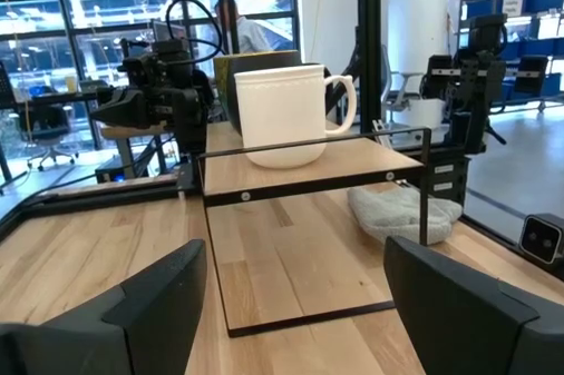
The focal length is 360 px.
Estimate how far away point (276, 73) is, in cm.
33.1
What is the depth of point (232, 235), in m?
0.571
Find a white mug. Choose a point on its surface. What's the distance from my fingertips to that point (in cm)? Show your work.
Where the fingertips would meet: at (293, 253), depth ≈ 11.0 cm
White mug: at (280, 92), depth ≈ 33.1 cm
Ahead = object depth - fingertip depth = 33.1 - 11.0 = 22.1 cm
Right of the fingertips ≈ 0.9 cm
Down from the fingertips ≈ -10.9 cm
Straight-line distance = sqrt(ahead^2 + right^2 + down^2) = sqrt(22.1^2 + 0.9^2 + (-10.9)^2) = 24.7 cm
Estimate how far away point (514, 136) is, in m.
4.189
